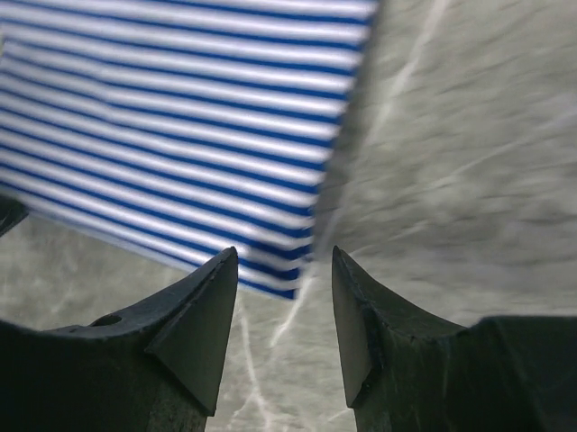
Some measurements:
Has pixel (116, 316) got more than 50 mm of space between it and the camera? yes
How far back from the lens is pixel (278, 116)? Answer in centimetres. ~16.2 cm
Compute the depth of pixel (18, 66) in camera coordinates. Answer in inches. ~7.8 in
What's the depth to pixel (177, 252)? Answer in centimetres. ~19.9 cm
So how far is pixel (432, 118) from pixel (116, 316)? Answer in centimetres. ~13.9 cm
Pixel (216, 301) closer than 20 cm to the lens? yes
